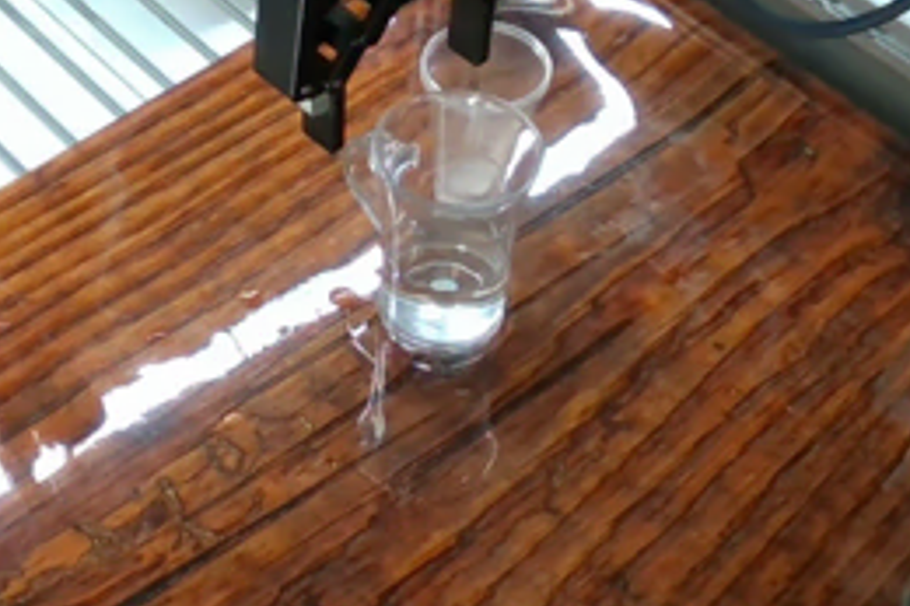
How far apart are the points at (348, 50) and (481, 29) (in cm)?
9.2
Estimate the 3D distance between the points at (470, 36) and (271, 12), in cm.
13.1
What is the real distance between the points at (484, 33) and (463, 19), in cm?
1.4
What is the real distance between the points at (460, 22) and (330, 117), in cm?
9.3
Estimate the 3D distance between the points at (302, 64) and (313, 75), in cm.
1.1
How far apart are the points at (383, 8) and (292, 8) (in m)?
0.044
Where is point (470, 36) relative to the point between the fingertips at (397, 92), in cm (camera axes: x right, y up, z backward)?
3.4, 2.8, -0.8
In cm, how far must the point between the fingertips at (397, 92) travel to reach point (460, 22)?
4.6
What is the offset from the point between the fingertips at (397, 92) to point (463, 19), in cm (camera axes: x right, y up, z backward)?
3.1, 3.5, -0.5
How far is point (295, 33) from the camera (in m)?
0.654
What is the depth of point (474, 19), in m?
0.747
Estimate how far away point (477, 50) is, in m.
0.757
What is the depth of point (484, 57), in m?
0.759
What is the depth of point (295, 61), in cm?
66.3
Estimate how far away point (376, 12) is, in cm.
67.1
